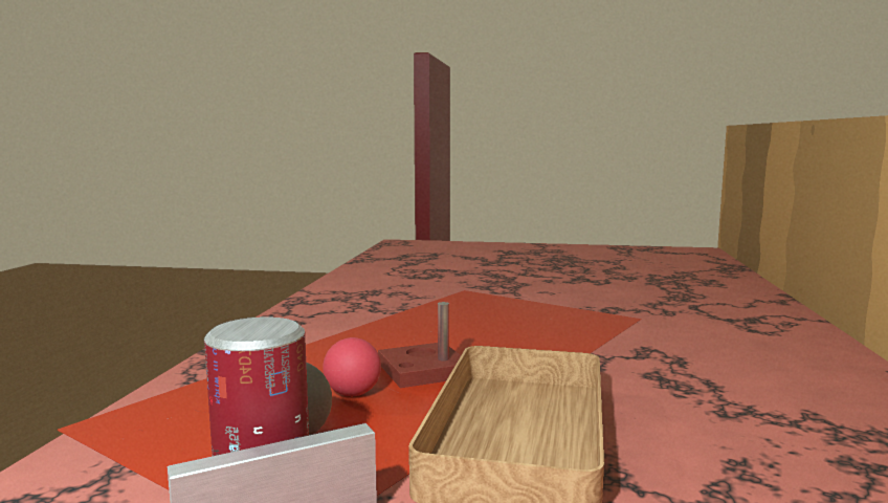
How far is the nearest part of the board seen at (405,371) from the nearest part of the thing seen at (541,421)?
about 0.007 m
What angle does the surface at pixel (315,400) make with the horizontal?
about 76 degrees
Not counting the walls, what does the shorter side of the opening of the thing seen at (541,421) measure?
about 0.129 m
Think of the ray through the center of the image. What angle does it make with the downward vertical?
about 80 degrees
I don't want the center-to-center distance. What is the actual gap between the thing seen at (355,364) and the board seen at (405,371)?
about 0.022 m
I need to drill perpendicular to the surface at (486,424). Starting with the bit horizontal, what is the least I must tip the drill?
about 90 degrees
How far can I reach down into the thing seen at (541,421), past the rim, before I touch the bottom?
about 0.035 m
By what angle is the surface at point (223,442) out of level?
about 90 degrees
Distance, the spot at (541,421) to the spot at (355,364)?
about 0.180 m
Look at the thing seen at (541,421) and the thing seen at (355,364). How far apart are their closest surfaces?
about 0.075 m
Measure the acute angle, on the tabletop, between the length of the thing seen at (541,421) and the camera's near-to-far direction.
about 12 degrees
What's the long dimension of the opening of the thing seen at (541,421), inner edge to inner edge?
about 0.236 m
